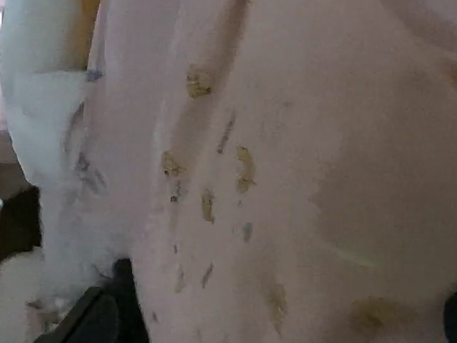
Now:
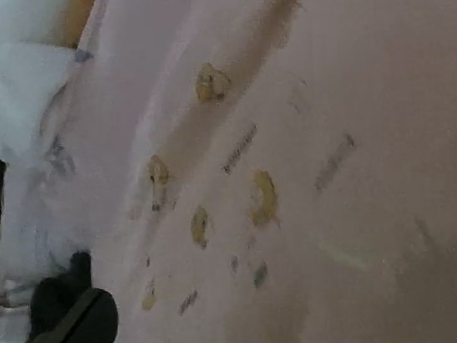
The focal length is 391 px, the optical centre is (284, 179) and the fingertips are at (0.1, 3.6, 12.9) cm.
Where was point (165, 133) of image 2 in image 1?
[170, 131]
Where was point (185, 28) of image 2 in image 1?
[174, 35]
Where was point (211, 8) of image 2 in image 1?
[189, 15]
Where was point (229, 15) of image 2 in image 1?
[203, 18]
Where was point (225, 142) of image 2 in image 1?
[217, 129]
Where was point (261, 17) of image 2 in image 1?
[226, 17]
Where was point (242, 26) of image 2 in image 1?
[214, 27]
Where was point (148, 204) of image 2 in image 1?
[167, 197]
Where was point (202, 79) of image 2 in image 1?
[190, 79]
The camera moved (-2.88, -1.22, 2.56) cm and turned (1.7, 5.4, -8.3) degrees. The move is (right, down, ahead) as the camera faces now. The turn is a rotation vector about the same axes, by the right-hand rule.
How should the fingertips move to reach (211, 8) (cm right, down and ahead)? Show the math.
Same point in image 1: (189, 15)
Lens distortion: large, but it has little effect on this depth
Without the rotation = (189, 15) rotated by (-1.7, -5.4, 8.3) degrees = (175, 10)
Disparity in x = 175 - 211 = -36 px
Pixels from centre = 175 - 284 = -109 px
Depth = (focal length · move right - pixels from centre · move ahead) / disparity = (391 · (-2.88) - (-109) · 2.56) / (-36) = (-1126.08 - (-279.04)) / (-36) = -847.04 / (-36) = 23.5 cm
Right of the camera ≈ -4.8 cm
Down from the camera ≈ -11.2 cm
From the fingertips = (right, down, depth) - fingertips = (-4.8, -11.2, 23.5) - (0.1, 3.6, 12.9) = (-4.9, -14.8, 10.6) cm
Between the fingers? no
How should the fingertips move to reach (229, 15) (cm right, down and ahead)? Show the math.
Same point in image 1: (203, 18)
Lens distortion: large, but it has little effect on this depth
Without the rotation = (203, 18) rotated by (-1.7, -5.4, 8.3) degrees = (189, 15)
Disparity in x = 189 - 229 = -40 px
Pixels from centre = 189 - 284 = -95 px
Depth = (focal length · move right - pixels from centre · move ahead) / disparity = (391 · (-2.88) - (-95) · 2.56) / (-40) = (-1126.08 - (-243.2)) / (-40) = -882.88 / (-40) = 22.1 cm
Right of the camera ≈ -3.4 cm
Down from the camera ≈ -10.0 cm
From the fingertips = (right, down, depth) - fingertips = (-3.4, -10.0, 22.1) - (0.1, 3.6, 12.9) = (-3.5, -13.6, 9.2) cm
Between the fingers? no
